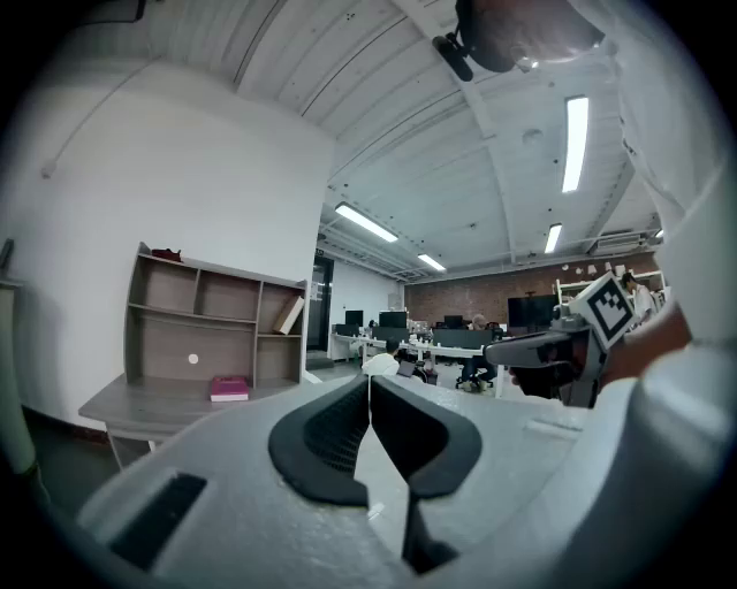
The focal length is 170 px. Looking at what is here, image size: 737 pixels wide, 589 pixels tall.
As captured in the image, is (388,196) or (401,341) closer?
(388,196)

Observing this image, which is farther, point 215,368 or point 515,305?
point 515,305

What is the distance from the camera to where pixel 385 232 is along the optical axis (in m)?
2.592

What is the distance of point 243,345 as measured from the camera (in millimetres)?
811

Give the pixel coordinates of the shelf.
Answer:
(168, 307)

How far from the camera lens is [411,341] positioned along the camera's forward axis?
2699 mm

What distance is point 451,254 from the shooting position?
4.186 meters

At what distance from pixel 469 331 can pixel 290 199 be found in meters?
2.484

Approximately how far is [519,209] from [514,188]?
1.899 feet

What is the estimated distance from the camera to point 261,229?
935 millimetres

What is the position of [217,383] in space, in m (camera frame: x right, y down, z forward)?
(-0.711, 0.432, 0.604)

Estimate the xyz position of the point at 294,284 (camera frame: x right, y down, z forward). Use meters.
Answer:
(-0.445, -0.043, 0.990)

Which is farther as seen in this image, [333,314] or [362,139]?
[333,314]

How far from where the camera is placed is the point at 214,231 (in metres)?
0.735

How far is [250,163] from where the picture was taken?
0.859 m

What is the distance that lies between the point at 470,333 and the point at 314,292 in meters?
3.453

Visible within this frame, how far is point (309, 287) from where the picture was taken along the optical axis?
111.8cm

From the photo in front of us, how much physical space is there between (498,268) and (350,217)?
14.427 ft
